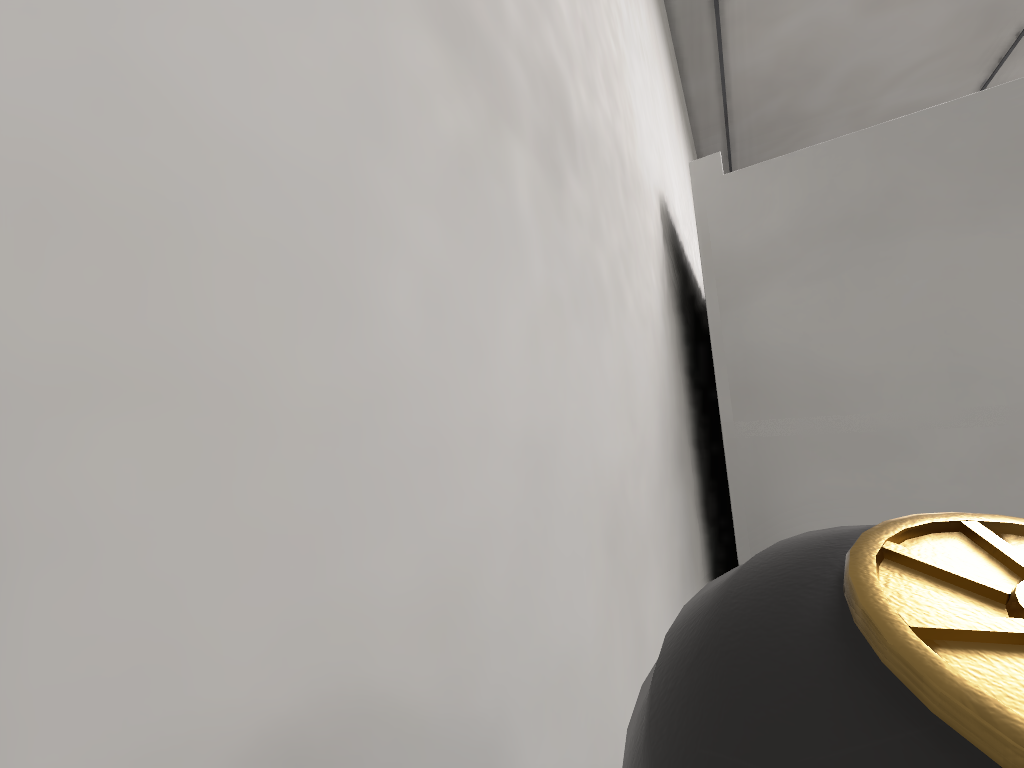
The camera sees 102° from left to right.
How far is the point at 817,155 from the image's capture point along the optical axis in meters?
0.75

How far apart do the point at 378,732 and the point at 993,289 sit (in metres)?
0.95

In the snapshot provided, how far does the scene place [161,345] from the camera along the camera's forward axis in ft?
0.31

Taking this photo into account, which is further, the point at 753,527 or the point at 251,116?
the point at 753,527

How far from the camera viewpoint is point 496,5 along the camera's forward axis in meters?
0.27

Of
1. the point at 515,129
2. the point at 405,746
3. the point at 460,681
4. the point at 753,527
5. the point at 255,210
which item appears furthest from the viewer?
the point at 753,527

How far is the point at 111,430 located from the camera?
8.5cm

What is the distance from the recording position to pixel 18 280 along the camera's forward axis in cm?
7.6

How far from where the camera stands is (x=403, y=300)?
0.536ft

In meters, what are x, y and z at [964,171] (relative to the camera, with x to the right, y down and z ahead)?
(0.708, -0.333, 0.649)

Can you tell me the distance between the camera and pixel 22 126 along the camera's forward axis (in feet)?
0.26

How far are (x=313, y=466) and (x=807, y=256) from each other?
0.89 metres

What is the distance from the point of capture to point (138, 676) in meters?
0.08

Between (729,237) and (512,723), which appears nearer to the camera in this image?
(512,723)

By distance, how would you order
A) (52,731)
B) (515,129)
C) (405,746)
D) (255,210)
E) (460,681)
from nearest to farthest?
(52,731) → (255,210) → (405,746) → (460,681) → (515,129)

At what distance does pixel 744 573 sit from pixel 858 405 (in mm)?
835

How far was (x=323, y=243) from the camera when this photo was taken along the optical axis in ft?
0.44

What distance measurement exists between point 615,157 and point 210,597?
59.0 centimetres

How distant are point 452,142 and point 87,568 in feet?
0.68

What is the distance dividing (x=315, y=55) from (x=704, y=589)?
0.19 m

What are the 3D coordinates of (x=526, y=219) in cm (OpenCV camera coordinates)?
(1.0, -10.8, 27.3)

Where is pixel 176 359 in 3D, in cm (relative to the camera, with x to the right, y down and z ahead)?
(-7.8, -0.6, 9.6)

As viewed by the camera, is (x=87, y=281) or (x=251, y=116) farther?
(x=251, y=116)
